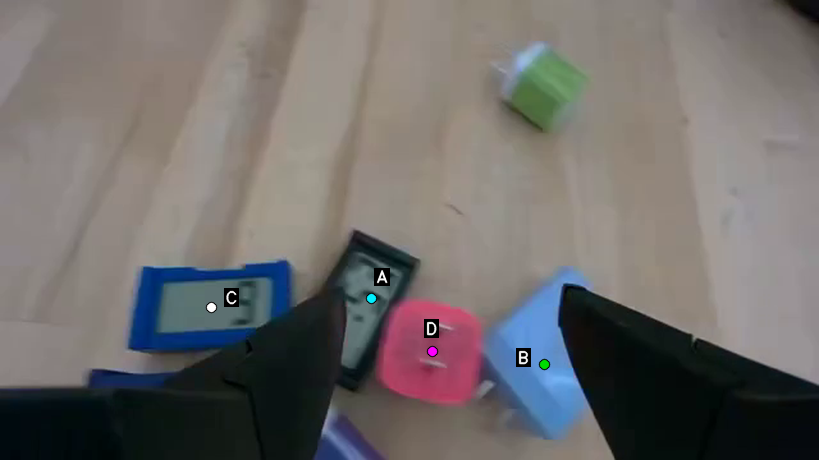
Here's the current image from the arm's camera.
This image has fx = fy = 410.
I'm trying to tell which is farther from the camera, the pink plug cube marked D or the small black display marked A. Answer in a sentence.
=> The small black display lies farther out.
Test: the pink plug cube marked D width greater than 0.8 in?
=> Yes.
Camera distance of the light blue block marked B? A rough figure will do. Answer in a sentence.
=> It's about 6 in away.
